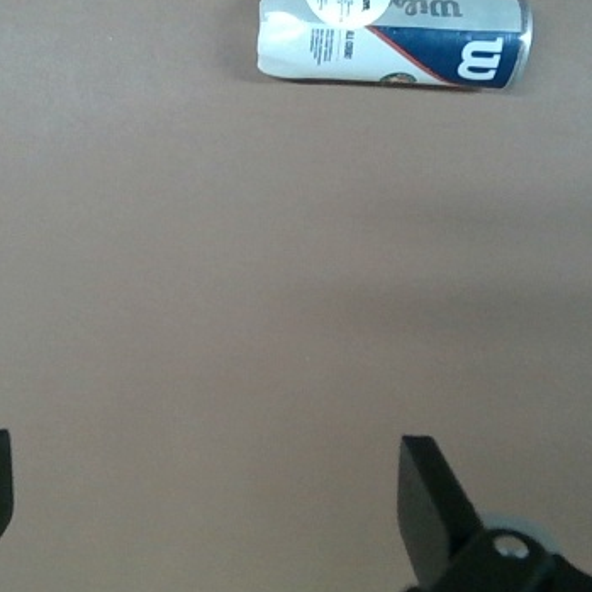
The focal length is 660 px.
From the lens, the can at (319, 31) is about 0.517 m away.
The lateral shift required before the jaws line up with the can is 0.066 m to the right.
